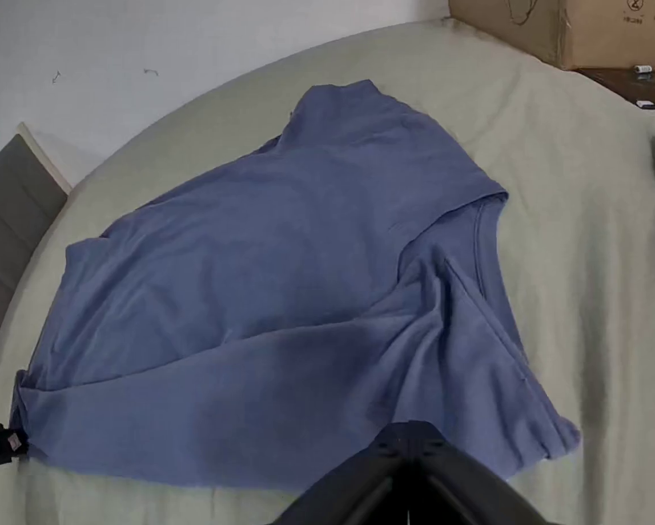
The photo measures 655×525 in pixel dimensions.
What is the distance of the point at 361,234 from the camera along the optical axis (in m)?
0.247

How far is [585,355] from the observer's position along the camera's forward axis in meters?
0.134

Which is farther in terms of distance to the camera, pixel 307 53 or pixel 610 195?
pixel 307 53

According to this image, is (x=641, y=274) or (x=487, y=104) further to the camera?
(x=487, y=104)

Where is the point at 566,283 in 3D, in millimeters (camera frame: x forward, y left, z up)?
(166, -149, -11)

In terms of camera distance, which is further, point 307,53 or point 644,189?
point 307,53

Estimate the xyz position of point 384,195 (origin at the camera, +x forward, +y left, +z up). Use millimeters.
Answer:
(265, -46, 56)

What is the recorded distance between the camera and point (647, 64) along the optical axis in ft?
1.014

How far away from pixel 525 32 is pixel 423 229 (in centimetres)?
53.0

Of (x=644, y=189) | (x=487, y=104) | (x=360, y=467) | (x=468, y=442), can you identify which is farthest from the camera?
(x=487, y=104)

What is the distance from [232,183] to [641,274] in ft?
1.293

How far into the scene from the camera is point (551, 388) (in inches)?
5.26

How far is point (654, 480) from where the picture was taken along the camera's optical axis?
76mm

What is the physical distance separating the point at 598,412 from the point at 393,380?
0.117 meters

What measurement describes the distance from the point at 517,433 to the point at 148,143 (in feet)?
3.186

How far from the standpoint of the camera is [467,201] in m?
0.233

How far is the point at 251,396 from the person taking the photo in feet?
0.632

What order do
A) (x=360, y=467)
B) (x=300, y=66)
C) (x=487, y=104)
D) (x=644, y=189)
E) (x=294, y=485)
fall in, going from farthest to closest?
(x=300, y=66)
(x=487, y=104)
(x=644, y=189)
(x=294, y=485)
(x=360, y=467)

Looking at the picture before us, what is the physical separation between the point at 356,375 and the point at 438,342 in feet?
0.168

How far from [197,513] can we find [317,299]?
169mm

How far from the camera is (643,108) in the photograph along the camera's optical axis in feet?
0.824

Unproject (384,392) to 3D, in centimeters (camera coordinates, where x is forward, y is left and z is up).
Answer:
(17.0, -3.0, -7.2)

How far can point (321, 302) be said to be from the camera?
21.9cm
